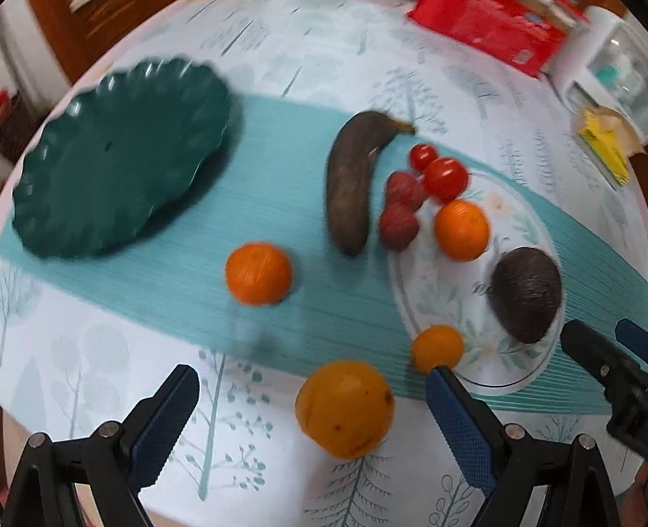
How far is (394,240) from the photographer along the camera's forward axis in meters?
0.191

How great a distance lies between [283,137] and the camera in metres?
0.231

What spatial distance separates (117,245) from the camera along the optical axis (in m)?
0.183

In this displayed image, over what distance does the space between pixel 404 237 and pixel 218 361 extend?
0.475 feet

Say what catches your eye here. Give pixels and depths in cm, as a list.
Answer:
- large orange [345, 409]: 12.3 cm
- mandarin [258, 274]: 15.6 cm
- empty green scalloped plate [120, 156]: 20.1 cm

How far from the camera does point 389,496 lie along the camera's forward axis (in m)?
0.150

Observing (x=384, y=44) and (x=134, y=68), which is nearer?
(x=134, y=68)

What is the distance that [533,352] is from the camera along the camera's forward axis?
7.83 inches

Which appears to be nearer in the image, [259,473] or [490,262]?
[259,473]

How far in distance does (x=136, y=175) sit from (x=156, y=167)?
0.062 ft

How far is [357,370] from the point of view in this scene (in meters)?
0.139

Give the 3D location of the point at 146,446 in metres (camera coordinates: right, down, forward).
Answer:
(-0.050, 0.051, 0.059)

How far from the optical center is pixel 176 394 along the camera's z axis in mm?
84

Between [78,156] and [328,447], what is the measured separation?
1.052 ft

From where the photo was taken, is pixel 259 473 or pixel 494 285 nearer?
pixel 259 473

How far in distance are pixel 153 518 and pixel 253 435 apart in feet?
0.365

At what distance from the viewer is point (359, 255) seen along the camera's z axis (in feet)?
0.668

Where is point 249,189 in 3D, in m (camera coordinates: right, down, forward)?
(-0.055, -0.056, 0.210)
